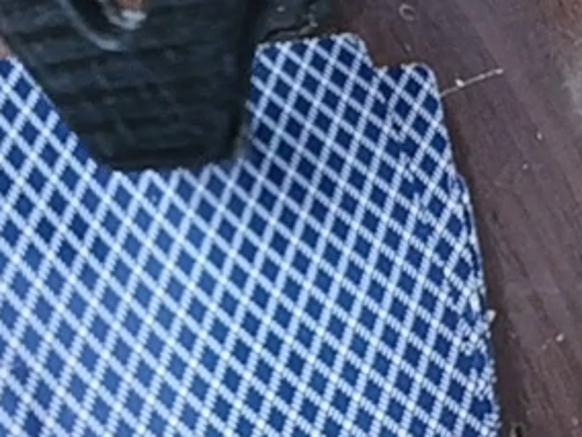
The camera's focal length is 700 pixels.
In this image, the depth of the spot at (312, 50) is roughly 95 millimetres.
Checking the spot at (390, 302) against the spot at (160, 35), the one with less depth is the spot at (160, 35).
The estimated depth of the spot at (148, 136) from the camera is 73 millimetres.
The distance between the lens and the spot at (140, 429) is 77 millimetres.
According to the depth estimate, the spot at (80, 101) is 71 millimetres from the camera.
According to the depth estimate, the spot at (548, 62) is 130 millimetres from the camera.
